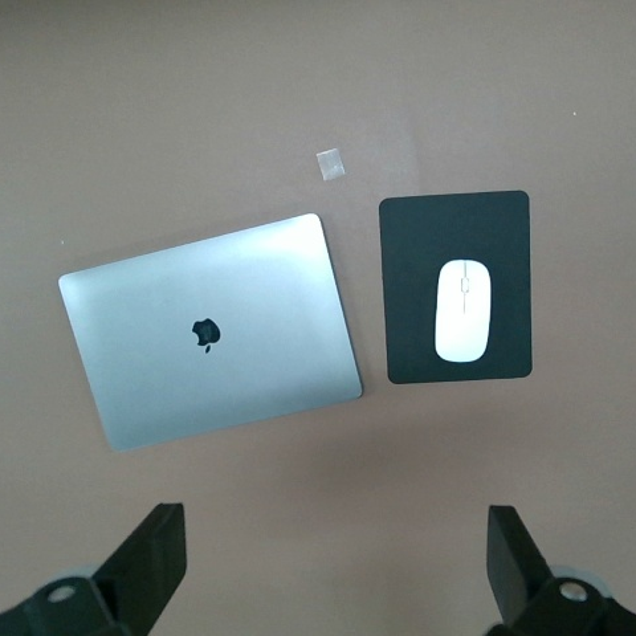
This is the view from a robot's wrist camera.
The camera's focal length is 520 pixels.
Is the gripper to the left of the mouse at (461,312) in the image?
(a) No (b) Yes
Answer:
b
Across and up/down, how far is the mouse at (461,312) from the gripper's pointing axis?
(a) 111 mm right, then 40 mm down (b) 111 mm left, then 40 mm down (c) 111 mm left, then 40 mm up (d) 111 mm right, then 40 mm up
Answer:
d
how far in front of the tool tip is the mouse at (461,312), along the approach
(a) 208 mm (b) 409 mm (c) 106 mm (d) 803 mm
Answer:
b
